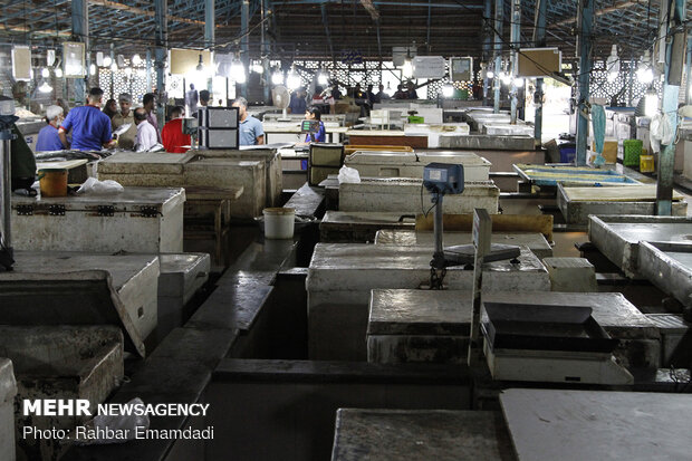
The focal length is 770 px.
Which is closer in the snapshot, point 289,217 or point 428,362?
point 428,362

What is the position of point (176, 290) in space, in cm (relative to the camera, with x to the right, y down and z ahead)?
(-106, 38, 483)

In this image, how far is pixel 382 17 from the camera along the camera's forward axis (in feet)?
98.7

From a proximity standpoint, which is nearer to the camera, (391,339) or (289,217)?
(391,339)

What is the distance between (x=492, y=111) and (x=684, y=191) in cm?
1023

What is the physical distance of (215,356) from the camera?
12.9 ft

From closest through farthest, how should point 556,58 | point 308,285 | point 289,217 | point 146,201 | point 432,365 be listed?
point 432,365 < point 308,285 < point 146,201 < point 289,217 < point 556,58

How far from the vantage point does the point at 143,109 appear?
11641 mm

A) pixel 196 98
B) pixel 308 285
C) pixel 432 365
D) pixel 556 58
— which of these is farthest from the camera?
pixel 196 98

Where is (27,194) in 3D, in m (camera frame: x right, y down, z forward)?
(-2.24, -0.25, 5.41)

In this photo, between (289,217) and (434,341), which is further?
(289,217)

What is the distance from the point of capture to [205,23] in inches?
687

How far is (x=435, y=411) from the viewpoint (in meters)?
2.88

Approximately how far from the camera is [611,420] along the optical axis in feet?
8.34

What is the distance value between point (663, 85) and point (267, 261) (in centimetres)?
468

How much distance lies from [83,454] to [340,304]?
194cm

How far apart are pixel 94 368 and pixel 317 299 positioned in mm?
1630

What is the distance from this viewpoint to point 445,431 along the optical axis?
2.70 meters

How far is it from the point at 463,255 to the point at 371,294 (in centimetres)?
58

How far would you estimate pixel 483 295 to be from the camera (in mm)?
3943

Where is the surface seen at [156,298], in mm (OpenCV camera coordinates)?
(-1098, 395, 4457)

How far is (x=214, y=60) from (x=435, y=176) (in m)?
13.3

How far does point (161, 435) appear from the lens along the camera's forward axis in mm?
3076
